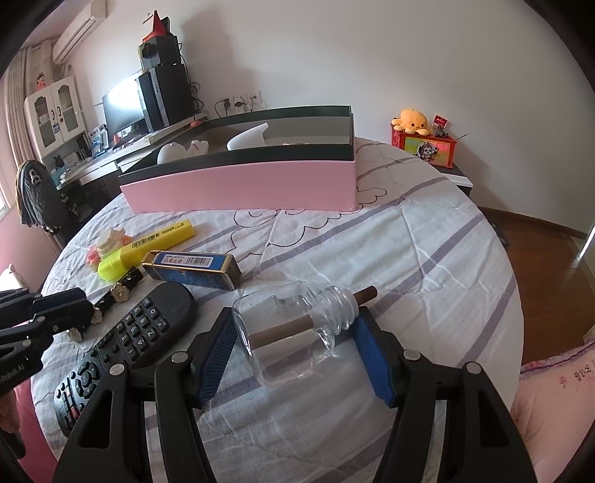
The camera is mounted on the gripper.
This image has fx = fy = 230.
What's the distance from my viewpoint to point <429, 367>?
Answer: 65 millimeters
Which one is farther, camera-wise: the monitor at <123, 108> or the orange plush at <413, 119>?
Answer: the monitor
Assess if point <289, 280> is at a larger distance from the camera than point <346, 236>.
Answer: no
